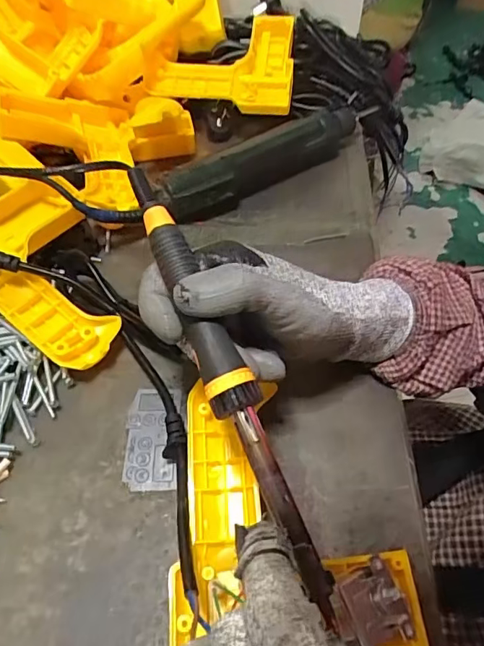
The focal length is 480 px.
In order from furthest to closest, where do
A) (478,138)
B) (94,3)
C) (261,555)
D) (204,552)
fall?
(478,138) > (94,3) > (204,552) > (261,555)

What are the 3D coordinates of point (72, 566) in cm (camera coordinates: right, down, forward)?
(-9.4, 13.5, 26.8)

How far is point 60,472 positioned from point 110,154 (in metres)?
0.294

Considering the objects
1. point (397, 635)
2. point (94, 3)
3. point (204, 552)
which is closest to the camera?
point (397, 635)

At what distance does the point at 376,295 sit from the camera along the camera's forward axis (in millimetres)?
291

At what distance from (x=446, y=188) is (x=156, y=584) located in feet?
5.127

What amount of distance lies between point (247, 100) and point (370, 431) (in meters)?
0.345

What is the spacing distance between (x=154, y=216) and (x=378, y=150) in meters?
0.393

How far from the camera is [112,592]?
26.1 cm

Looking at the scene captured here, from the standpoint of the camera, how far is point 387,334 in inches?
11.82

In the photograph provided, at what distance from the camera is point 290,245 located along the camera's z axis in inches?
16.02

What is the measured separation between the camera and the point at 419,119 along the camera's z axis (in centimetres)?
177.9

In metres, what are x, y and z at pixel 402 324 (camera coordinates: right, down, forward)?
(0.100, 0.001, 0.301)

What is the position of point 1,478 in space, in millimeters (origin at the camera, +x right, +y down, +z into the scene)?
(-147, 95, 295)

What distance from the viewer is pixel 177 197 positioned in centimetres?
40.9

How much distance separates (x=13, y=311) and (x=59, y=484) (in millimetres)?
122

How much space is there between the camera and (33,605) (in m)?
0.257

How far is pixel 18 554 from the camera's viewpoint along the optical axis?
0.272 meters

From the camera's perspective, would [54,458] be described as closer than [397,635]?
No

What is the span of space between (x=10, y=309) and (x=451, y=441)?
0.393 metres

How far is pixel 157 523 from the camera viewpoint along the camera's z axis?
281mm

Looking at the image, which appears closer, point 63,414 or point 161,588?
point 161,588

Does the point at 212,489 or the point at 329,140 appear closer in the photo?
the point at 212,489
